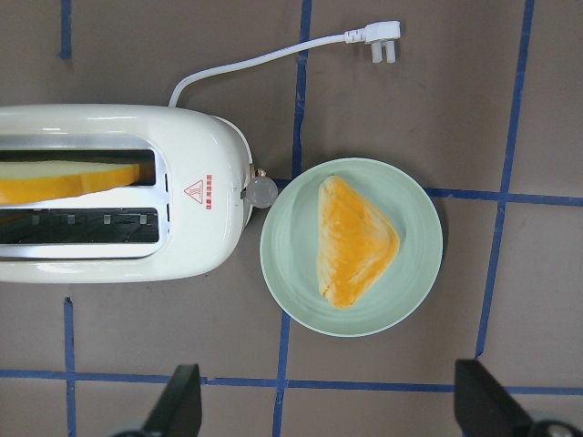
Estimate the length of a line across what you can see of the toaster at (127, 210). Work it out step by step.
Actual span ≈ 12.8 cm
Edge pixels: (127, 106), (127, 281)
Apparent span = 281 − 106 = 175 px
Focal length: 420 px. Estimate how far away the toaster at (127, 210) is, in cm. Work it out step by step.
Depth = focal length × actual span ÷ apparent span = 420 × 12.8 ÷ 175 = 30.7 cm
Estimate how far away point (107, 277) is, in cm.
31.2
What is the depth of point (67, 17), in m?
0.42
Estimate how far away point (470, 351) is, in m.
0.51
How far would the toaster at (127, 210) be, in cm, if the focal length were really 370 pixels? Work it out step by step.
Depth = focal length × actual span ÷ apparent span = 370 × 12.8 ÷ 175 = 27.1 cm
